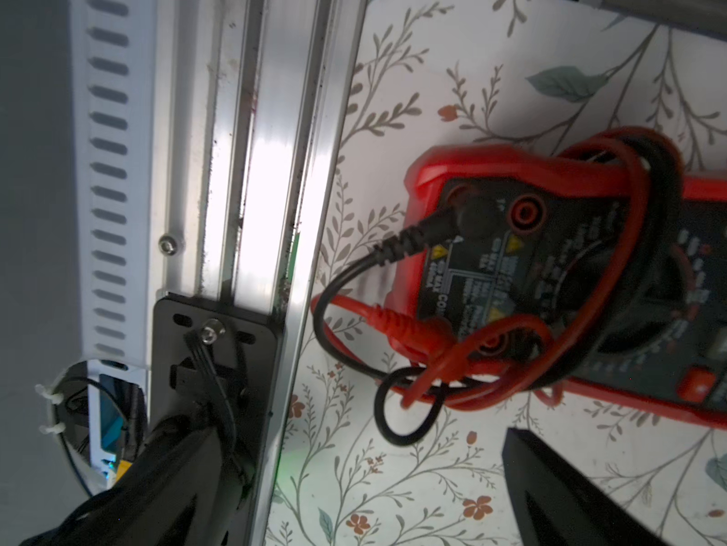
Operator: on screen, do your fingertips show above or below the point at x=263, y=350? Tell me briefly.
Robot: In the photo, the fingertips are below the point at x=263, y=350.
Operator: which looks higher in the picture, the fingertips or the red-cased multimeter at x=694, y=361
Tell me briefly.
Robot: The red-cased multimeter at x=694, y=361 is higher in the picture.
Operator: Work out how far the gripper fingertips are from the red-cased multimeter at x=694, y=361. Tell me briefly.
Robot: It's 114 mm.
